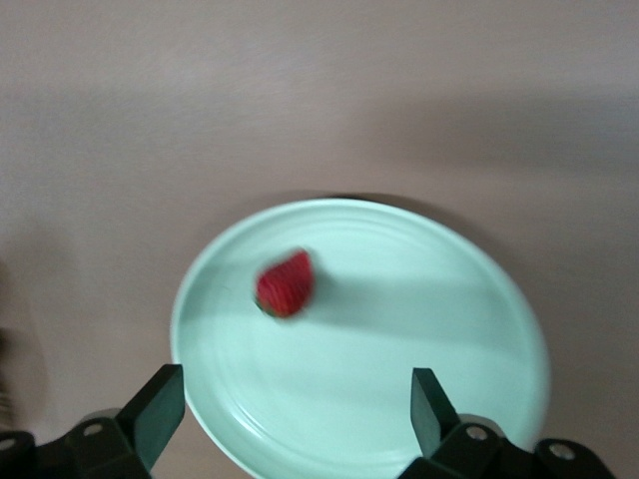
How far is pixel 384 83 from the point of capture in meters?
0.187

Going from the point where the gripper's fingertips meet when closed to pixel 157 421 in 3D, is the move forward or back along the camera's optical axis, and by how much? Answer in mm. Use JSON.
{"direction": "back", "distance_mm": 38}

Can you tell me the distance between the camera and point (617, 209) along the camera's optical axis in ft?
0.610

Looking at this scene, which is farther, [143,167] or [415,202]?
[143,167]

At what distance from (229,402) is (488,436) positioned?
0.189 metres

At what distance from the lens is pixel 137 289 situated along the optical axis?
25.5cm

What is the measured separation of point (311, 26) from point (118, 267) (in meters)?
0.188

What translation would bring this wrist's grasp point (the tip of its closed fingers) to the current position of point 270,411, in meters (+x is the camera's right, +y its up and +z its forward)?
(-0.024, -0.049, 0.091)

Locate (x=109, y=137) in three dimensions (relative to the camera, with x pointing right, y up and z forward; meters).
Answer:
(-0.124, 0.062, 0.223)

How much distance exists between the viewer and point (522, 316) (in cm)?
18.7

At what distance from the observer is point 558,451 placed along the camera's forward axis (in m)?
0.095

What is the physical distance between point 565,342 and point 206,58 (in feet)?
0.809

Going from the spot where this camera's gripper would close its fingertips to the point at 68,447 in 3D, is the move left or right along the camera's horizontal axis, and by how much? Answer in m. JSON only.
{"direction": "left", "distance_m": 0.054}

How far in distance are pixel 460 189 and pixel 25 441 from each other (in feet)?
0.631

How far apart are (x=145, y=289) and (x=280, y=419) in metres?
0.124

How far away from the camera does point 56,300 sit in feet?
0.889

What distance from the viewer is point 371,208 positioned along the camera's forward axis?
0.612ft

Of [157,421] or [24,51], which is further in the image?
[24,51]

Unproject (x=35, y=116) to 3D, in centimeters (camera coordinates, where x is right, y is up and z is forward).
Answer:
(-17.1, 7.6, 22.8)

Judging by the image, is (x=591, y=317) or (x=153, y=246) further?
(x=153, y=246)

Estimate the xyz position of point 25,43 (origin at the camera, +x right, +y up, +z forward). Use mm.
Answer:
(-166, 112, 215)

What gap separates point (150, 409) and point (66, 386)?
0.770 ft

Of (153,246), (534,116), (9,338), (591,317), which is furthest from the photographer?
(9,338)

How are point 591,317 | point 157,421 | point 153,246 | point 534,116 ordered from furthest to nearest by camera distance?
point 153,246, point 591,317, point 534,116, point 157,421

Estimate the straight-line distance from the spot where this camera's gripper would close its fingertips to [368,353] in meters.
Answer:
0.076

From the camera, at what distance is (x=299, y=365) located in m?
0.243

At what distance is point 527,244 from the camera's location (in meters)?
0.199
